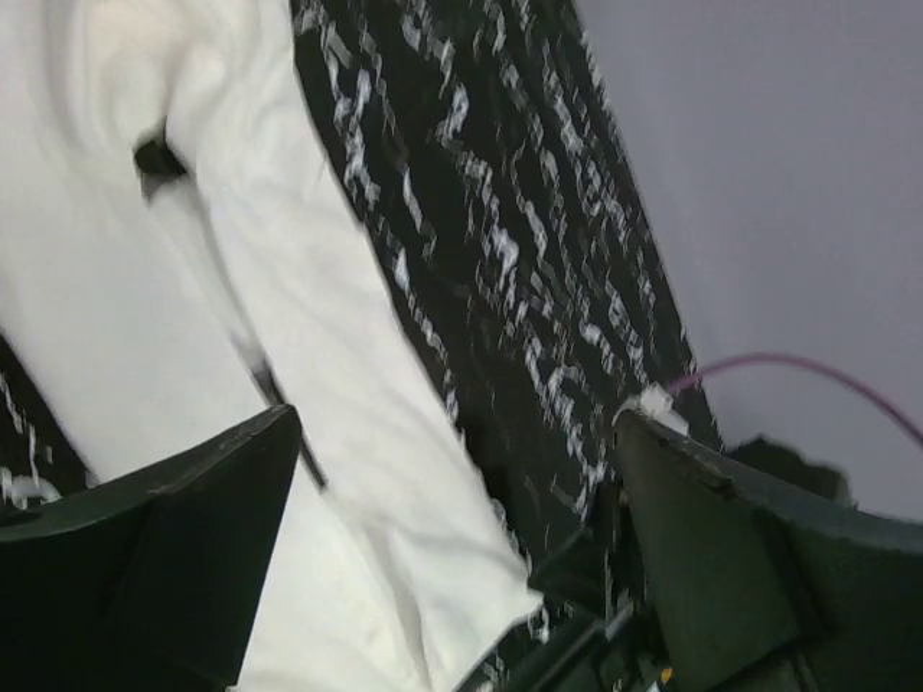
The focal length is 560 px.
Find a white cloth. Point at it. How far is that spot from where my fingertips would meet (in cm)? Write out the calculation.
Where the fingertips would meet: pixel (456, 424), depth: about 14.9 cm
White cloth: pixel (395, 583), depth: about 42.9 cm
Forward = object depth - fingertip depth = 42.9 - 14.9 = 28.0 cm
Right of the fingertips: about -5.0 cm
Down from the fingertips: about 15.8 cm
Straight-line distance = sqrt(forward^2 + right^2 + down^2) = sqrt(28.0^2 + (-5.0)^2 + 15.8^2) = 32.5 cm
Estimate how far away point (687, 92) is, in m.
0.682
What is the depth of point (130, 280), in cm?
34.9
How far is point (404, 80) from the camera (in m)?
0.506
